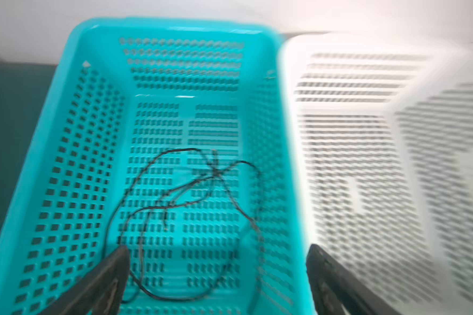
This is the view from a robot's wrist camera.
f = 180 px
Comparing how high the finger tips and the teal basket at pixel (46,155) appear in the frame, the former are lower.
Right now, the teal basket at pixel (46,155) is 19.4cm from the gripper tips.
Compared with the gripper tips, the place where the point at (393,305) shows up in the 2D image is lower.
